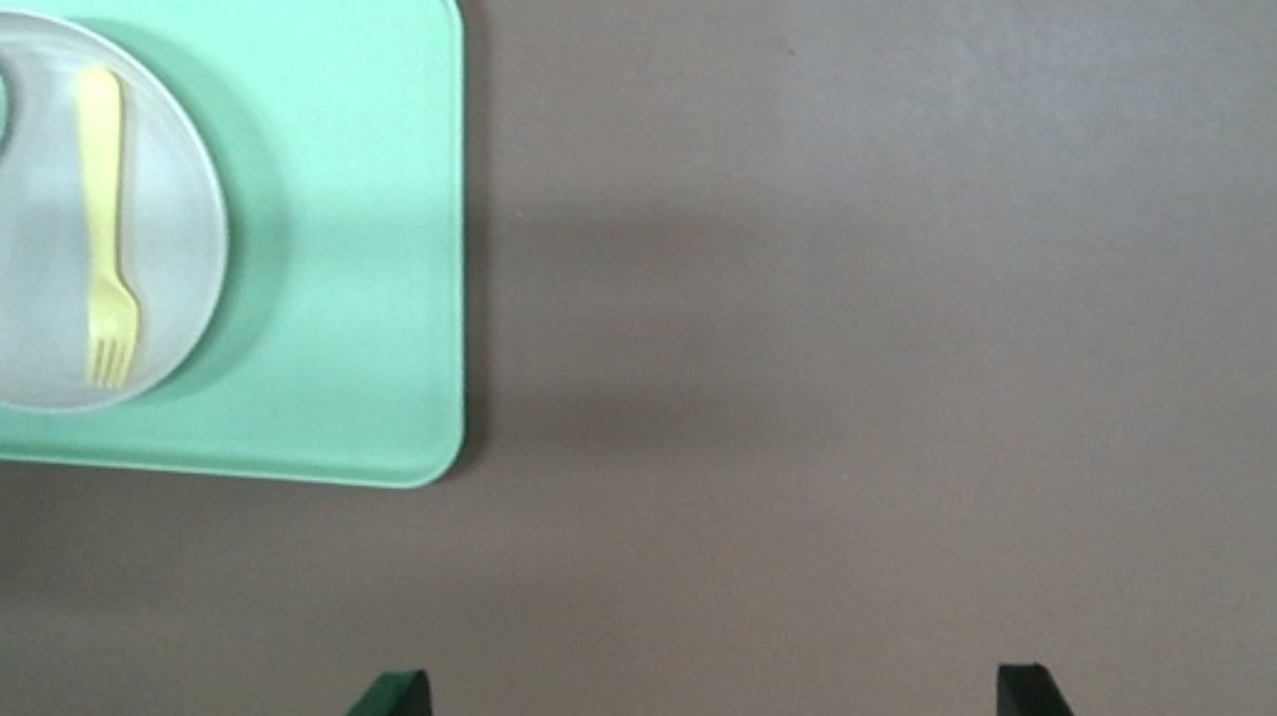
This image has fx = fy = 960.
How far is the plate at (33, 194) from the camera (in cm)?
48.4
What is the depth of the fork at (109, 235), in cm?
48.3
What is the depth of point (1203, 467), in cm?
49.2
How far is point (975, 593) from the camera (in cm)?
51.1
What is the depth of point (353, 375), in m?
0.498
